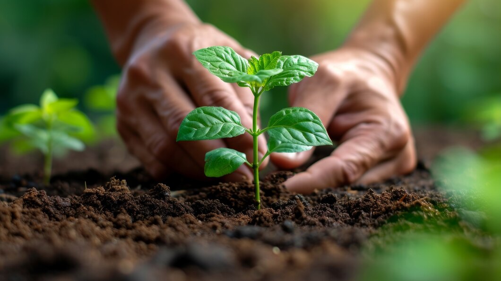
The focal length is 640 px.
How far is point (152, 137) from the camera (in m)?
0.56
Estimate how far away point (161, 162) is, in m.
0.56
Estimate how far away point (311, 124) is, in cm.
42.4
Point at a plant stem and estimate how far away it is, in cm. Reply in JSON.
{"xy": [256, 149], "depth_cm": 43.9}
